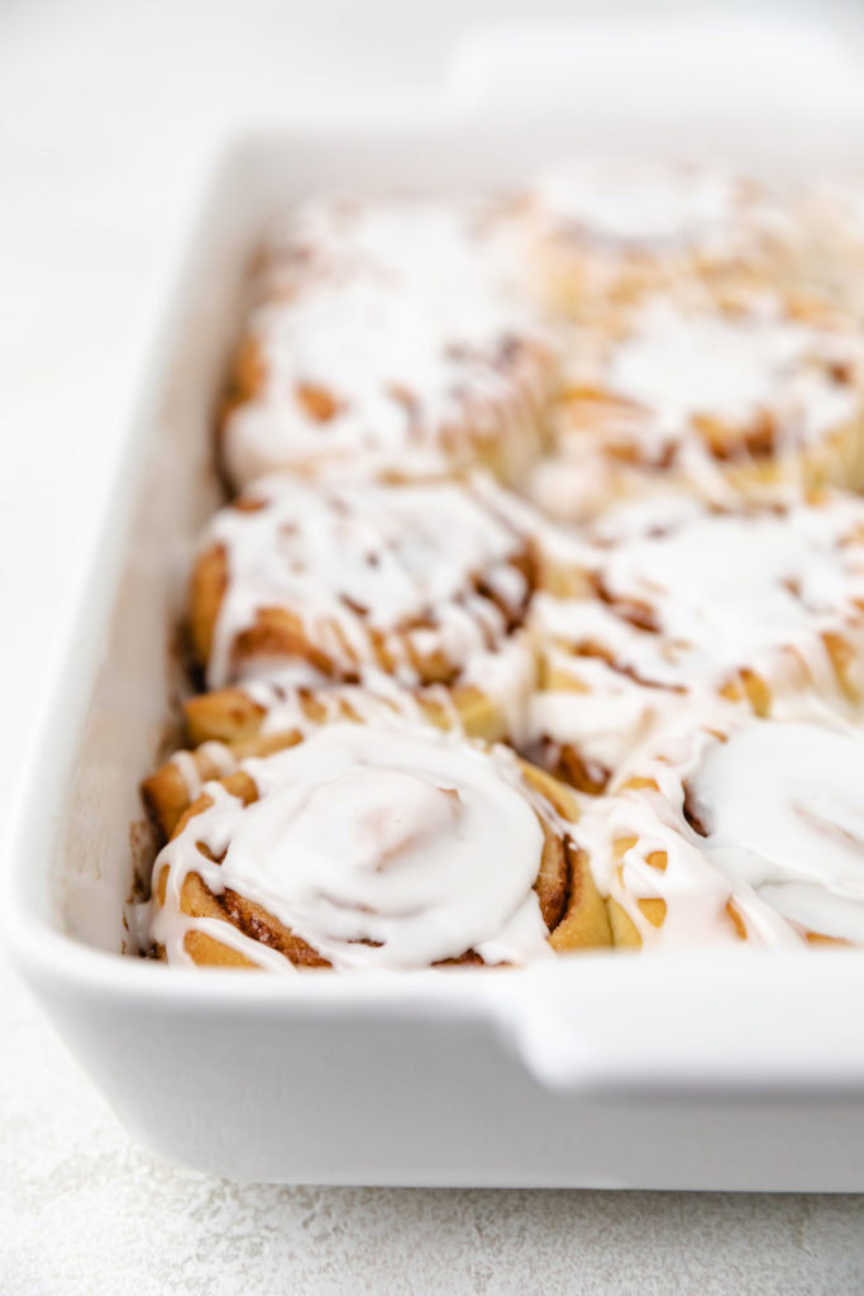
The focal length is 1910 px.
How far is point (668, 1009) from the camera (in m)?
0.286
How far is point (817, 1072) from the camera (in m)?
0.282
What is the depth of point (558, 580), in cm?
46.3
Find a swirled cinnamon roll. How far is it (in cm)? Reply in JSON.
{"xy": [376, 859], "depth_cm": 35.0}
